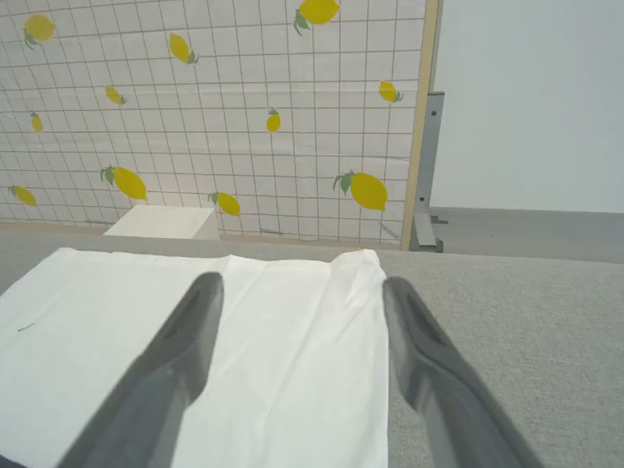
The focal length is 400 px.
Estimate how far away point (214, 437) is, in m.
0.238
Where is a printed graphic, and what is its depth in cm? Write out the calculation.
Pixel: (117, 175)
Edges: (106, 167), (147, 196)
Span in pixels = √((147 − 106)² + (196 − 167)²) = 50 px
Physical span ≈ 11.6 cm
Depth = focal length × physical span ÷ span in pixels = 400 × 11.6 ÷ 50 = 92.8 cm
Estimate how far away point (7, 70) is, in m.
0.861
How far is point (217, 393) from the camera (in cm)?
26.3
